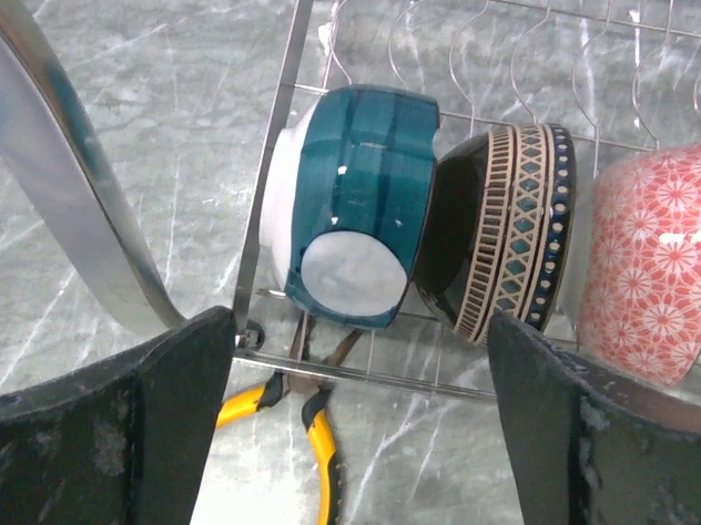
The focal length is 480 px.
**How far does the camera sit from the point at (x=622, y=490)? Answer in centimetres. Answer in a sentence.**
Looking through the camera, the point at (x=622, y=490) is about 6.6 centimetres away.

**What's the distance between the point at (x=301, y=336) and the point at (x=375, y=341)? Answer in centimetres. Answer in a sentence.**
A straight line from the point at (x=301, y=336) to the point at (x=375, y=341) would be 4.8 centimetres long.

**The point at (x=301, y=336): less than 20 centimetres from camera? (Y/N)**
N

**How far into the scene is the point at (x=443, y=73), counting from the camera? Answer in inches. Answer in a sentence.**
Along the camera's viewing axis, the point at (x=443, y=73) is 13.4 inches out.

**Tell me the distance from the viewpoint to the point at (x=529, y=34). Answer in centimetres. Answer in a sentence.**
The range from the camera to the point at (x=529, y=34) is 34.3 centimetres.

